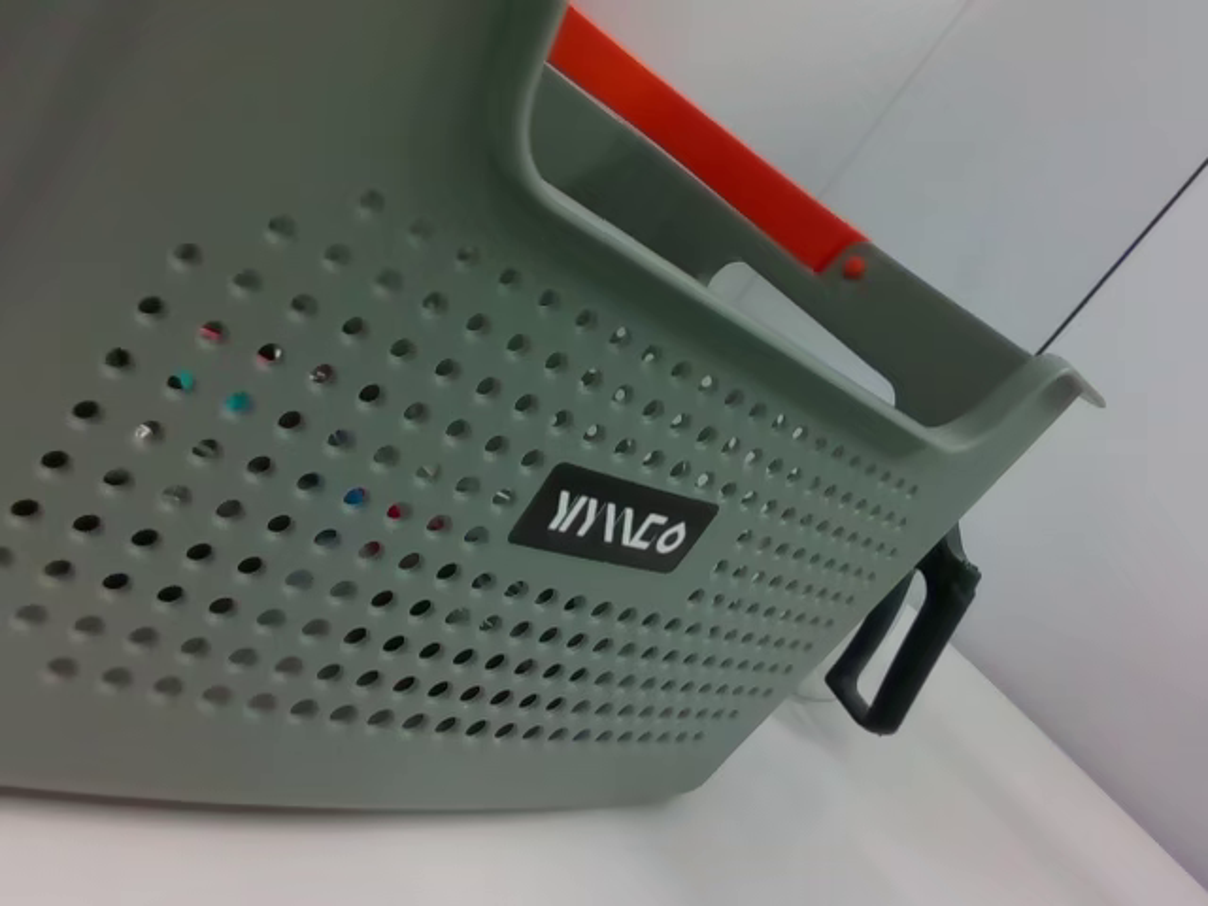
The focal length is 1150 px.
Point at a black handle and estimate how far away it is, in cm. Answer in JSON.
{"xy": [950, 574], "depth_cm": 52.1}
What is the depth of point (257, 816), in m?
0.26
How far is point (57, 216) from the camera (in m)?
0.16
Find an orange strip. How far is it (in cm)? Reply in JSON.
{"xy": [799, 225], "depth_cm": 46.9}
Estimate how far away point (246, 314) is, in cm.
17.9
